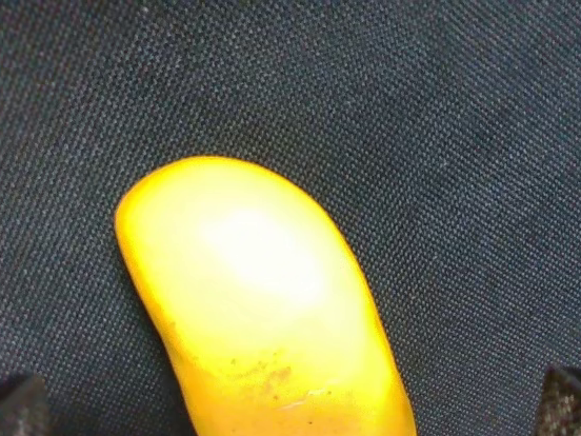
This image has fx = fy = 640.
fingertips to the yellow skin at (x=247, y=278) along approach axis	4.1 centimeters.
